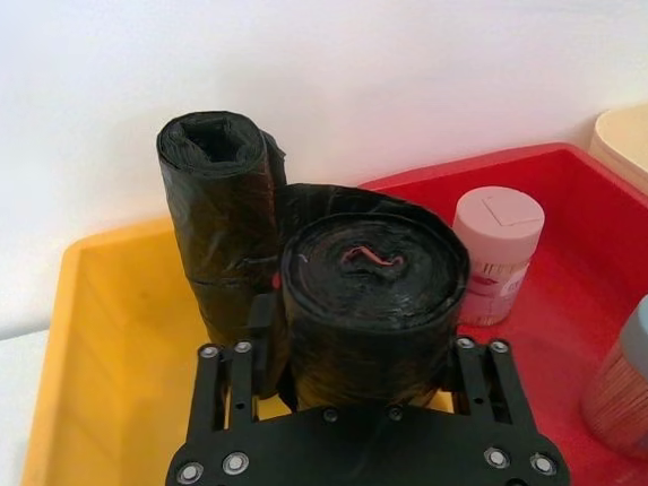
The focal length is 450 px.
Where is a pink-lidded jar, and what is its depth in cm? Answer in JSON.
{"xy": [499, 219], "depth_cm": 26.6}
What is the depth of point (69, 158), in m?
0.271
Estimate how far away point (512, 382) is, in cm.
14.0
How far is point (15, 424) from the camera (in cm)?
27.8
